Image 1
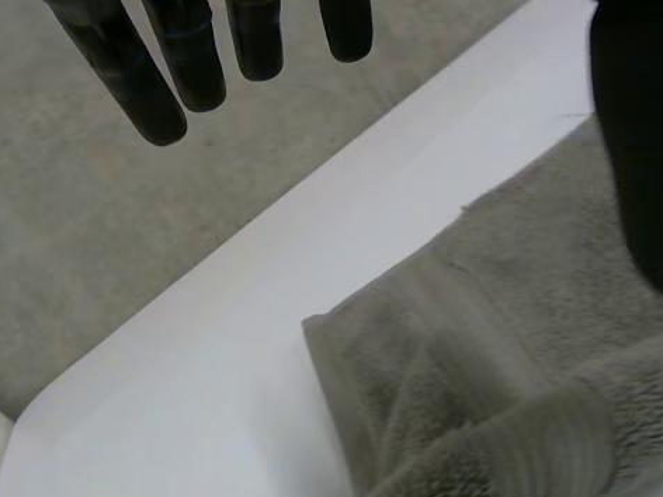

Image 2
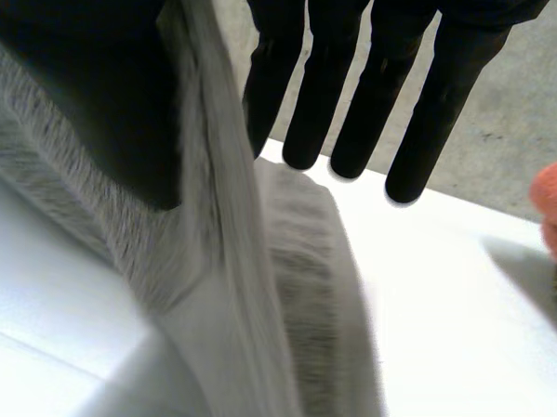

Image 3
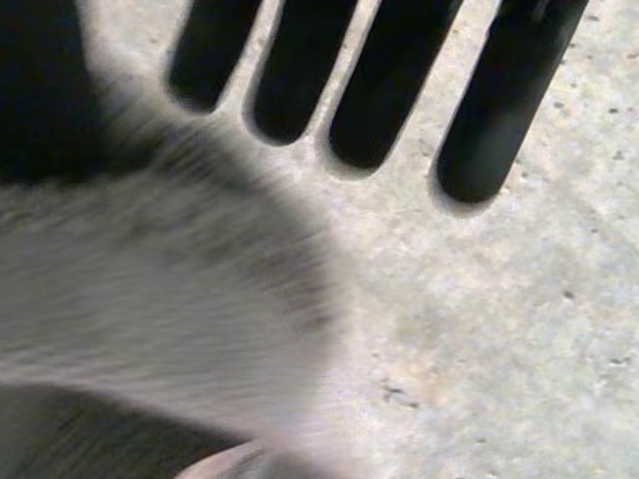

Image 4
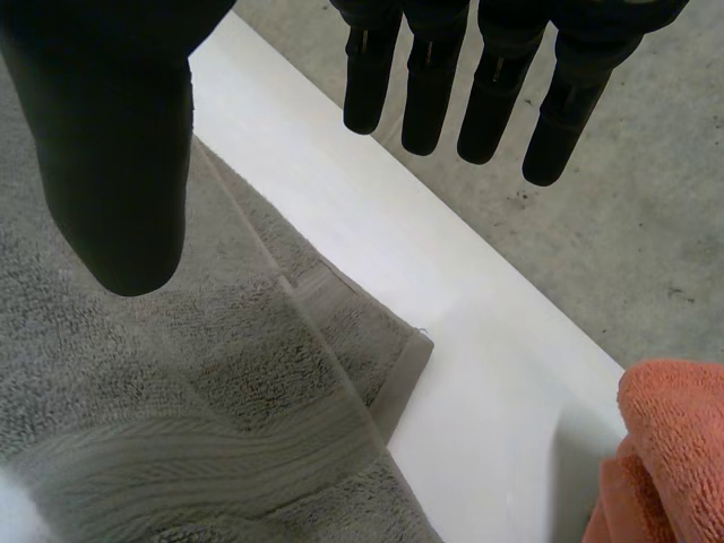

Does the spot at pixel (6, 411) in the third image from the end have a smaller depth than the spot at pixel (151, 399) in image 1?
yes

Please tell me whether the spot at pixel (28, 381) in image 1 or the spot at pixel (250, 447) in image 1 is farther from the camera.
the spot at pixel (28, 381) in image 1

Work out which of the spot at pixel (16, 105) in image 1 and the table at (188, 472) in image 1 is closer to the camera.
the table at (188, 472) in image 1

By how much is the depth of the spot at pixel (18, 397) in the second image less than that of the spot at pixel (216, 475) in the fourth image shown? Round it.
2 inches

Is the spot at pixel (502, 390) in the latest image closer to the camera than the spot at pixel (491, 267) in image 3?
yes

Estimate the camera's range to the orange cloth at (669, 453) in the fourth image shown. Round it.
about 7 inches

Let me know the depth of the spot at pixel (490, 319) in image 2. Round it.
about 10 inches

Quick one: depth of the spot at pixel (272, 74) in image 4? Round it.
about 24 inches

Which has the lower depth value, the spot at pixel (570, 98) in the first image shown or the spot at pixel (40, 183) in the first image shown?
the spot at pixel (570, 98) in the first image shown

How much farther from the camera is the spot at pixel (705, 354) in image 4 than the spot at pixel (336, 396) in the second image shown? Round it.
13 inches

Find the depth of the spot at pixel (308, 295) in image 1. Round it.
about 16 inches

